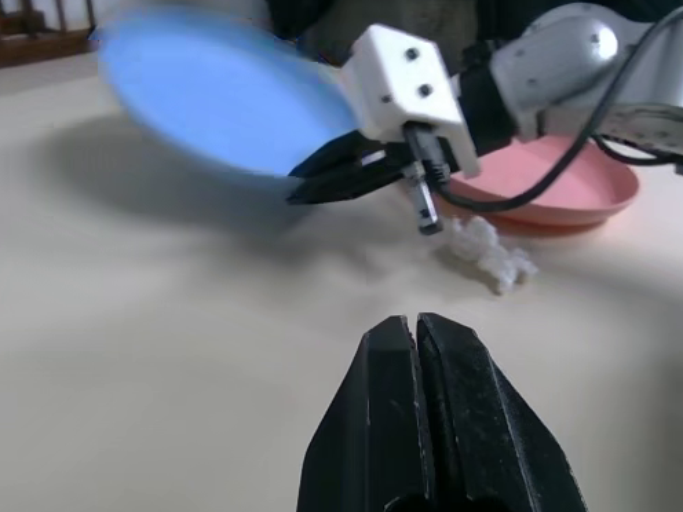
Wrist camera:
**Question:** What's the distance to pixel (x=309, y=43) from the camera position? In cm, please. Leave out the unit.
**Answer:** 84.7

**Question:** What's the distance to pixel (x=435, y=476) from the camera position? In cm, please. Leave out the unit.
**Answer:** 6.2

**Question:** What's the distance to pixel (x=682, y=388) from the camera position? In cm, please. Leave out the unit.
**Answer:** 26.2

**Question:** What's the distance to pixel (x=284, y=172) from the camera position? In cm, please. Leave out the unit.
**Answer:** 35.0

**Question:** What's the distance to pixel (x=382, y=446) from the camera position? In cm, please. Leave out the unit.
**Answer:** 6.1

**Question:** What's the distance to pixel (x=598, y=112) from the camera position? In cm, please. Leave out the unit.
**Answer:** 26.6

